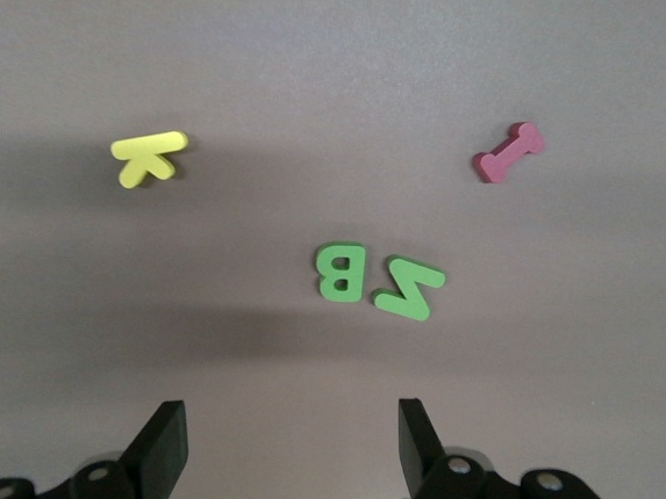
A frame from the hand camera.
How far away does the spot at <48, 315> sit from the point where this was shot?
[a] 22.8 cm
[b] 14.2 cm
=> a
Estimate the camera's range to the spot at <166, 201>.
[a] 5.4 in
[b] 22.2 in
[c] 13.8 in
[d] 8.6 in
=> d
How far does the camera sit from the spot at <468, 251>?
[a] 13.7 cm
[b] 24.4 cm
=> b
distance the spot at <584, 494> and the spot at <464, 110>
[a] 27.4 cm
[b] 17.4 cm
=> b
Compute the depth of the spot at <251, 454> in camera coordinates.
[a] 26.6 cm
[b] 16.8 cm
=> a
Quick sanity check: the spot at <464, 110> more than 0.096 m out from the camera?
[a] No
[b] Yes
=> b
